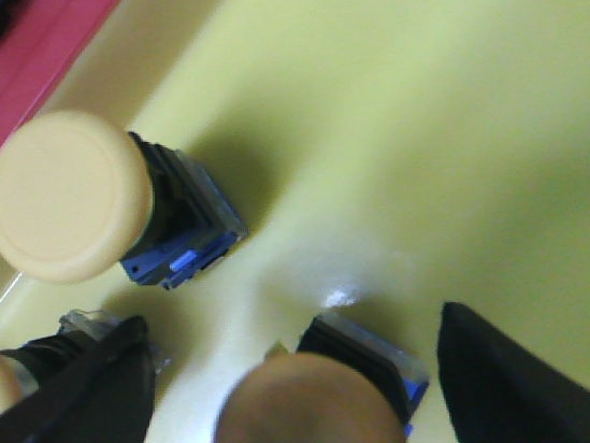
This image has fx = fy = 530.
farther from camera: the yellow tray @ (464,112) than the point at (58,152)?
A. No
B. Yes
B.
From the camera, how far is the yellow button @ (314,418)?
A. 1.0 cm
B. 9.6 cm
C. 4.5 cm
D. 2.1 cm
B.
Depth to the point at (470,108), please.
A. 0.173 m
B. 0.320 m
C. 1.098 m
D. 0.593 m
A.
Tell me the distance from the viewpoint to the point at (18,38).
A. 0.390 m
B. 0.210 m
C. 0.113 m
B.
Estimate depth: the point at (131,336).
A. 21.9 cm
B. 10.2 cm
B.
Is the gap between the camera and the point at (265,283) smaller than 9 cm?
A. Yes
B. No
B.
